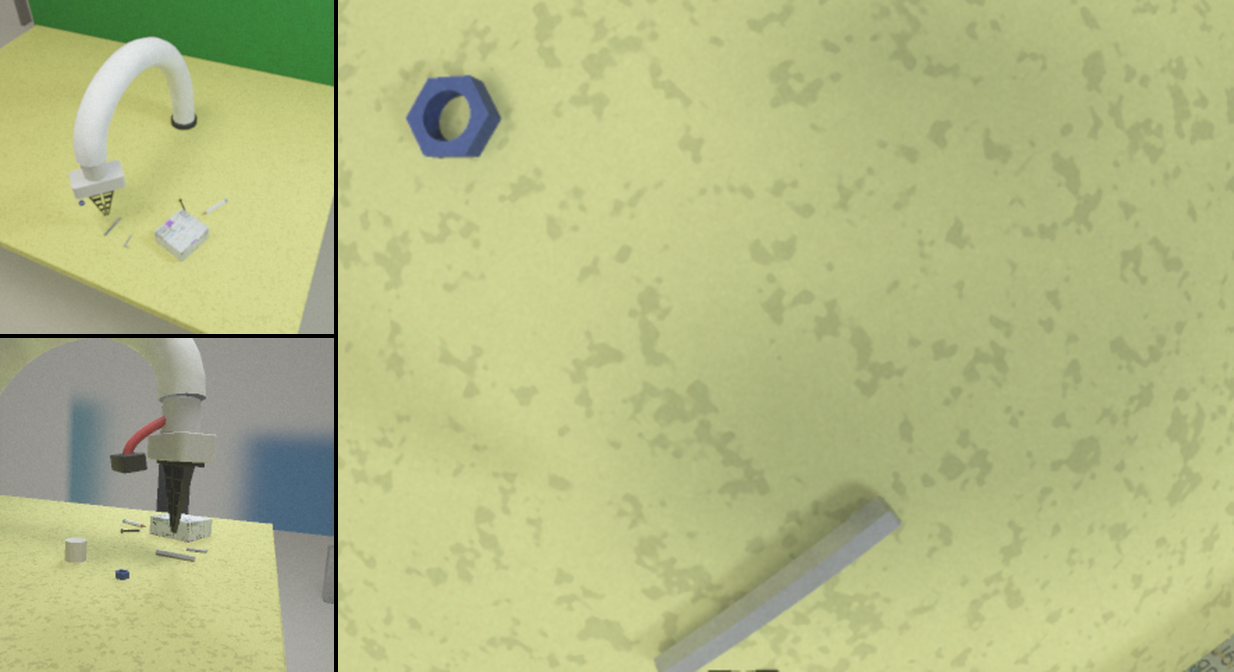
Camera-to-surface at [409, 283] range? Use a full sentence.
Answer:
From where the picture was taken, the surface at [409, 283] is about 12.6 centimetres away.
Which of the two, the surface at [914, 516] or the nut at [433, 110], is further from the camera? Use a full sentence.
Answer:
Of the surface at [914, 516] and the nut at [433, 110], the one with the larger depth is the surface at [914, 516].
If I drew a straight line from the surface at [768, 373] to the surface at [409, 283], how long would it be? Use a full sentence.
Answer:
As the crow flies, the surface at [768, 373] to the surface at [409, 283] is 8.1 centimetres.
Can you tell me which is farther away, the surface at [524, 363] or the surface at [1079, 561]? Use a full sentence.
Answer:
Of the surface at [524, 363] and the surface at [1079, 561], the one with the larger depth is the surface at [1079, 561].
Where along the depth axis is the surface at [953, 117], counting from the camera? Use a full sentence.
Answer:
Measured from the camera, the surface at [953, 117] is 13.2 centimetres away.
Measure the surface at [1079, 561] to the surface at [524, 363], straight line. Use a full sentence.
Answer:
Measured in 3D, the distance from the surface at [1079, 561] to the surface at [524, 363] is 14.6 centimetres.
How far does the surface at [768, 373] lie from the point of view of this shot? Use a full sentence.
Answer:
The range from the camera to the surface at [768, 373] is 13.8 centimetres.
